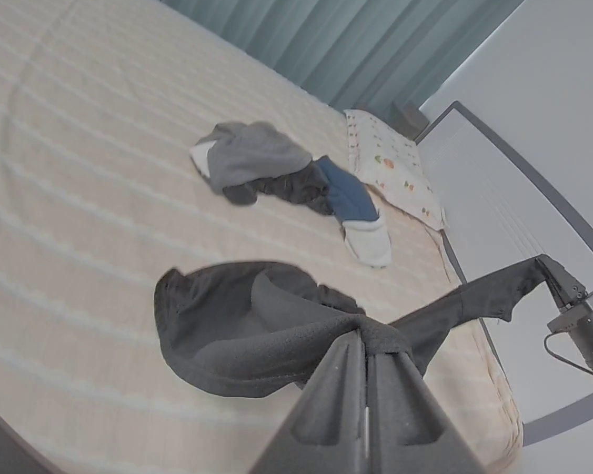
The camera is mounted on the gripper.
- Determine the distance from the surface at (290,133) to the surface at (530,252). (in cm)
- 84.3 cm
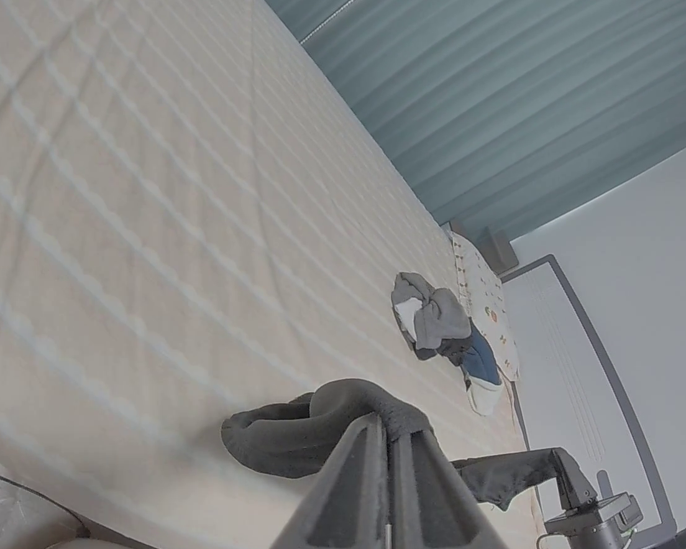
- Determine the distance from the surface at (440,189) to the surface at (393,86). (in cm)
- 64.5 cm
